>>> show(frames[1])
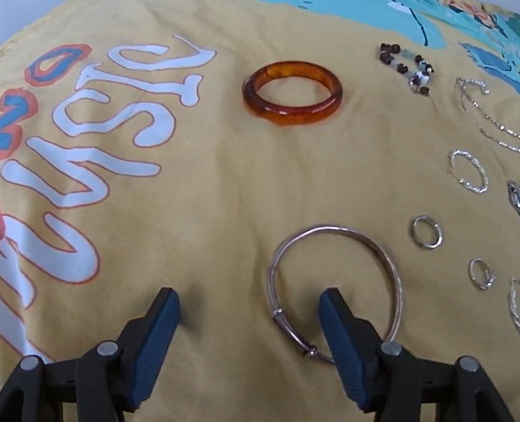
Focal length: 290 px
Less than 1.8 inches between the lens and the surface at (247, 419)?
no
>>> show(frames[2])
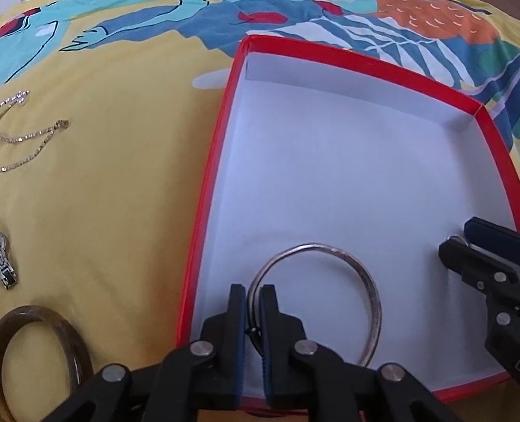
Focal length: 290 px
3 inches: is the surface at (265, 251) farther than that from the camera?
yes
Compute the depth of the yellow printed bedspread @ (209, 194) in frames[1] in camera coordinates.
5.6 inches.
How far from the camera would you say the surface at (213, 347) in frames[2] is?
It's about 3.0 inches away.
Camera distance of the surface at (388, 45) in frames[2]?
Close to 11.5 inches.
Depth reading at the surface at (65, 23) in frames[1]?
Maybe 12.0 inches.
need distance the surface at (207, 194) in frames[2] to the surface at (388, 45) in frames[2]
Roughly 13.0 inches in a straight line.
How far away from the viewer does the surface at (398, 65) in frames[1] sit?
Around 8.6 inches.
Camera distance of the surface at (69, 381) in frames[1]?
2.2 inches or so.
